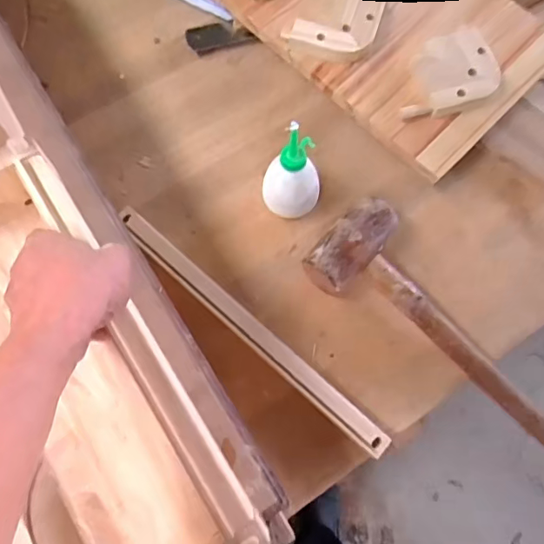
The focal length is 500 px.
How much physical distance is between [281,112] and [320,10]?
0.124 metres

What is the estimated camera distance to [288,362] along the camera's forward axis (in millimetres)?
520

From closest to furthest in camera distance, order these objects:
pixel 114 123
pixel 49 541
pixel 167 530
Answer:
pixel 167 530 < pixel 49 541 < pixel 114 123

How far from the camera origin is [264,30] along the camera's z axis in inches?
24.09

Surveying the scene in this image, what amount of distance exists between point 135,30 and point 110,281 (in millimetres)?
438

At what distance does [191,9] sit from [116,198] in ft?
0.916

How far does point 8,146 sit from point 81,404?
0.222 metres

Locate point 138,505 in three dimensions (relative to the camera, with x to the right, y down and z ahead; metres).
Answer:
(-0.109, 0.190, 0.410)

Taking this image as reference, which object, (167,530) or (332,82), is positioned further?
(332,82)

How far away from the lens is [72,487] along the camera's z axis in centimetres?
43.2

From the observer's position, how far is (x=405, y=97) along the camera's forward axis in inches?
22.68

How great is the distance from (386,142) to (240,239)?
0.663 feet

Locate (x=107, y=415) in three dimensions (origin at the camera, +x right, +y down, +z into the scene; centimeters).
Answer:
(-13.9, 12.2, 42.6)

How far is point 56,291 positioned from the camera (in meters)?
0.329

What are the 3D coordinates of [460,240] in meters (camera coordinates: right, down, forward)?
(0.215, -0.036, 0.576)

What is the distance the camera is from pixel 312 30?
583 millimetres

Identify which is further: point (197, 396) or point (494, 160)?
point (494, 160)

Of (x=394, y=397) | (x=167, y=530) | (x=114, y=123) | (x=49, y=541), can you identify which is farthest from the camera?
(x=114, y=123)

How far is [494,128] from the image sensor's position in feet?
1.942

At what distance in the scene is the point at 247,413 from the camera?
1.737 feet

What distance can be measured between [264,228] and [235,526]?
0.325 meters

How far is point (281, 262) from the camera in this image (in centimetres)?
57.5

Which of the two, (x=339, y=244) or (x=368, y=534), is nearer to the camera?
(x=339, y=244)
